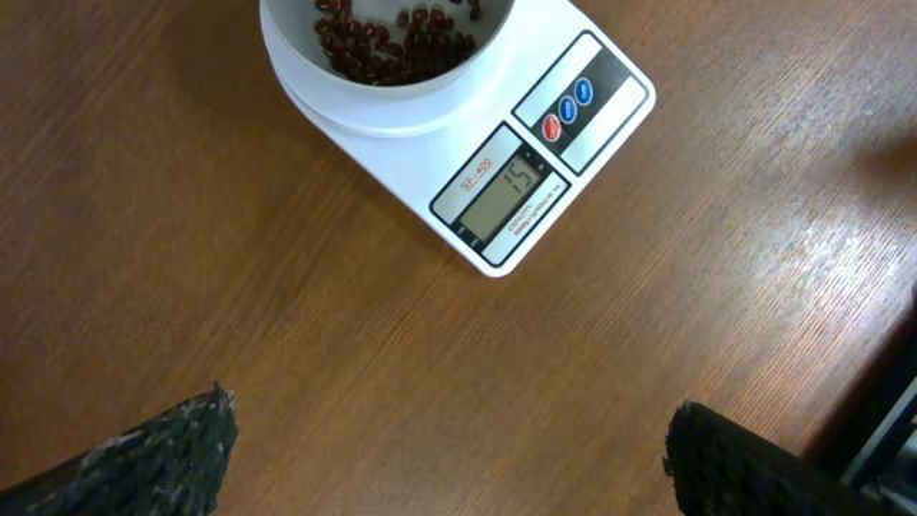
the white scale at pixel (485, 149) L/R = right
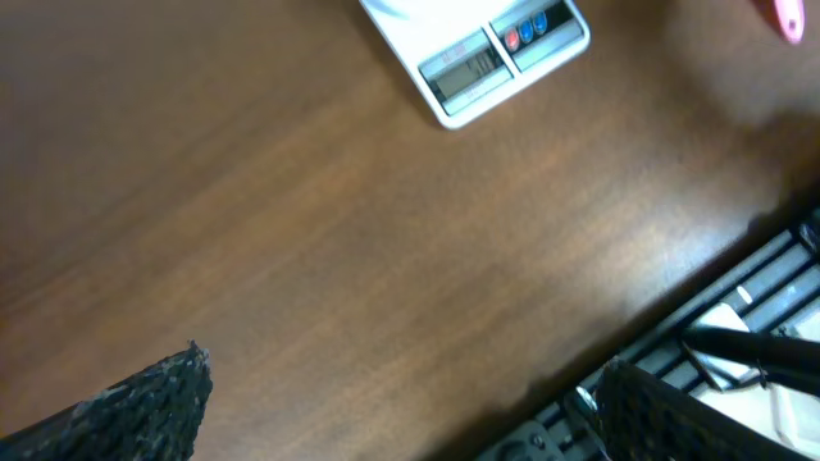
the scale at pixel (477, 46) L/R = right
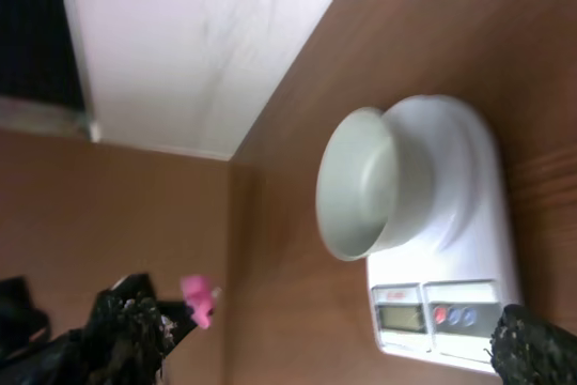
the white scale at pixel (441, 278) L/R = right
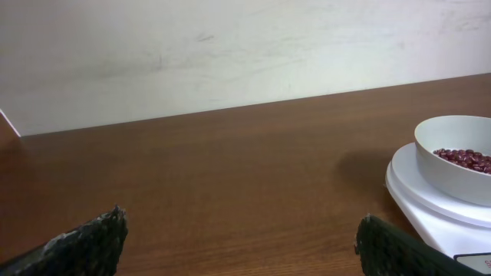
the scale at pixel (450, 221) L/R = right
